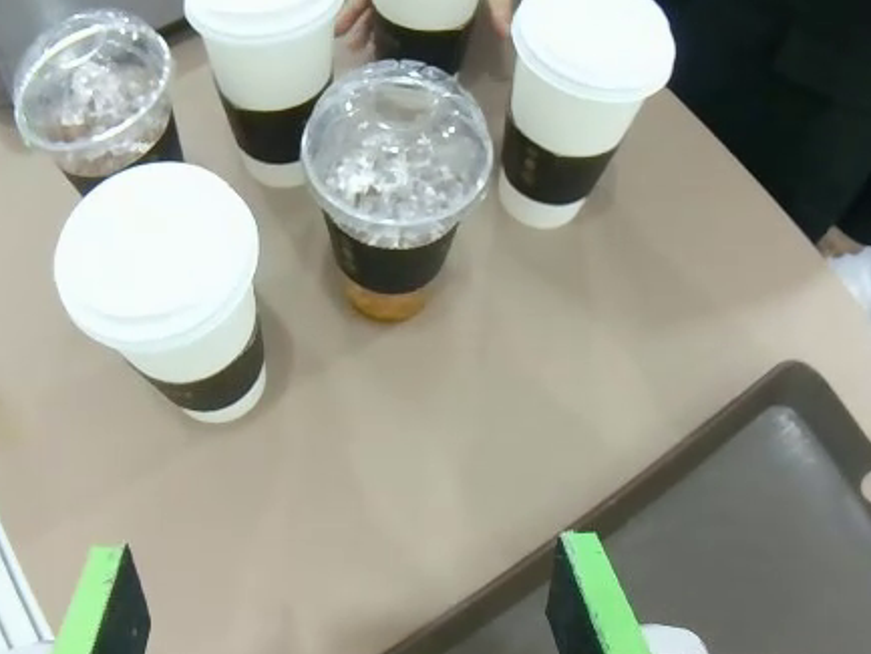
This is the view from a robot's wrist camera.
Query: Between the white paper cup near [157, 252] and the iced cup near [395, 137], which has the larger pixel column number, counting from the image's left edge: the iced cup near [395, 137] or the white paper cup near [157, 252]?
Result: The iced cup
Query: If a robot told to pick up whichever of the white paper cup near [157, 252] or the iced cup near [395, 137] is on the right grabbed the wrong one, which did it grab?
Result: The white paper cup
